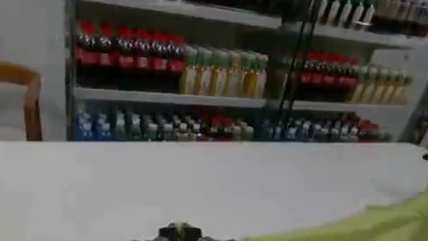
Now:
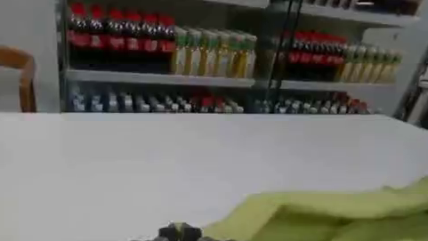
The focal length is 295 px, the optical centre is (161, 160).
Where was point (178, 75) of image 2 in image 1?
[187, 94]
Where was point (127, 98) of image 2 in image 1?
[135, 117]
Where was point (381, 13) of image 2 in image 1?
[391, 35]
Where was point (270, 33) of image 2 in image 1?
[281, 53]
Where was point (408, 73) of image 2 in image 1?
[417, 94]
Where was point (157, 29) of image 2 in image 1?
[166, 48]
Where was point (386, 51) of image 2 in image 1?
[398, 72]
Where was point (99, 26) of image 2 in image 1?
[108, 43]
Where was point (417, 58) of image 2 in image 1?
[426, 79]
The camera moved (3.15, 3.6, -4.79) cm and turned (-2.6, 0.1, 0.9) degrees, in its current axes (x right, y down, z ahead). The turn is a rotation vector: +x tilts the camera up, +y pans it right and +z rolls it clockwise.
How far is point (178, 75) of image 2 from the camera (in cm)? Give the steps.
Same point in image 1: (187, 94)
Lens distortion: small
Corrected for the turn = (187, 94) rotated by (2.6, -0.1, -0.9) degrees = (186, 79)
Shift in x = 186 - 178 = 8 px, too small to triangulate
Depth by eye ≈ 133.9 cm
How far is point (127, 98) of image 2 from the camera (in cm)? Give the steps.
Same point in image 1: (135, 117)
Lens distortion: small
Corrected for the turn = (135, 117) rotated by (2.6, -0.1, -0.9) degrees = (133, 104)
Shift in x = 133 - 127 = 6 px, too small to triangulate
Depth by eye ≈ 137.2 cm
